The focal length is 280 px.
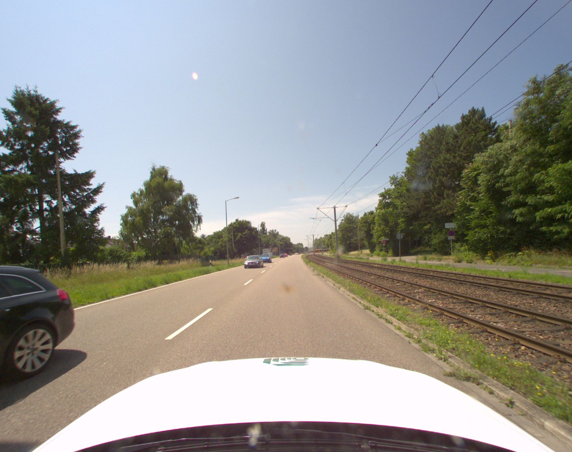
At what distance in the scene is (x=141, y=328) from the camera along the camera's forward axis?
5627 mm

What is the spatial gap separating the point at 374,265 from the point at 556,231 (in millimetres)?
12412

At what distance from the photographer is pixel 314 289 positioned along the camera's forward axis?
37.3 ft

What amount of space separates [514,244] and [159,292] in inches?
992

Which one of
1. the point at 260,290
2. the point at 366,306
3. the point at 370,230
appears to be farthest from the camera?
the point at 370,230

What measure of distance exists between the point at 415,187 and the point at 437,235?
23.1 feet

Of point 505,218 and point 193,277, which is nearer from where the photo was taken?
point 193,277

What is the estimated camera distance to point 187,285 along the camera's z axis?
46.4ft

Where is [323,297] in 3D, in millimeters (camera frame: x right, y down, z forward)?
(1279, 2406, 9305)

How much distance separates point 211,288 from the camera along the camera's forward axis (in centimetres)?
1258

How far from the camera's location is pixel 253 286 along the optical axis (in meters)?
12.5

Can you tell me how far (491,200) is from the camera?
71.9 ft

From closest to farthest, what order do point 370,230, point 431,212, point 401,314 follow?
point 401,314
point 431,212
point 370,230

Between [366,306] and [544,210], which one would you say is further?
[544,210]

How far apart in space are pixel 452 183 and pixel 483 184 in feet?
37.9

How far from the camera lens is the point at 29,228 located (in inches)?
932

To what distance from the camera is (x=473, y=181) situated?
967 inches

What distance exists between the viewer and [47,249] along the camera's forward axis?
76.2 ft

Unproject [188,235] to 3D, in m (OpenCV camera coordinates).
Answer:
(-13.38, 1.31, 37.96)

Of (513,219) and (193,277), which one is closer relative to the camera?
(193,277)

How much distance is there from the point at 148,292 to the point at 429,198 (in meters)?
31.6

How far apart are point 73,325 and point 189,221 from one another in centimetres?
3402

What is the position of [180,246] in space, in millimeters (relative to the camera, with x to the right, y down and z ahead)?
(-17026, 3313, 44385)
